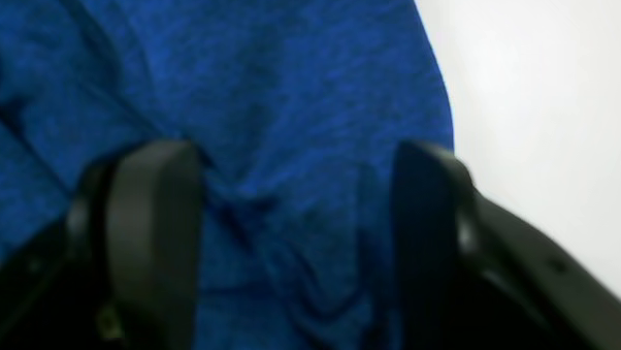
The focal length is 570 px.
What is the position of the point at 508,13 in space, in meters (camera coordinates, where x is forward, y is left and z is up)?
(0.168, -0.058, 0.047)

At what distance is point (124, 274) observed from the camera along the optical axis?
8.2cm

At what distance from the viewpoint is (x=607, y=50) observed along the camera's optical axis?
0.545 ft

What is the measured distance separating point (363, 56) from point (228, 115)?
0.041m

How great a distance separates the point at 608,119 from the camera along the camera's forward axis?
0.168m

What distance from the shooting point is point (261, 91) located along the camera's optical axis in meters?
0.160

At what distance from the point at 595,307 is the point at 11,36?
0.162 metres

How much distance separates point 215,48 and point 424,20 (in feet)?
0.204

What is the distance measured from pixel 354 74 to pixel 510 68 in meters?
0.049

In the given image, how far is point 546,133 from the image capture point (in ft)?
0.558

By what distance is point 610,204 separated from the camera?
6.69 inches

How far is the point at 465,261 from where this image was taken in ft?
0.265

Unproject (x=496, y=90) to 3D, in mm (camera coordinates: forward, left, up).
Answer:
(170, -56, 25)

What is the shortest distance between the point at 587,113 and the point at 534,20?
32 mm

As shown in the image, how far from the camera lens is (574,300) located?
0.069 metres

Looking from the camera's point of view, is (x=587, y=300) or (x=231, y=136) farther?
(x=231, y=136)

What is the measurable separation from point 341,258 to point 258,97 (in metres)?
0.051

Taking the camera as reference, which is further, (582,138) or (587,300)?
(582,138)

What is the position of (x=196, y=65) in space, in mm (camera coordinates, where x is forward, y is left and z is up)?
(157, 31, 29)

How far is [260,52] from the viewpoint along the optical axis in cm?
16.0
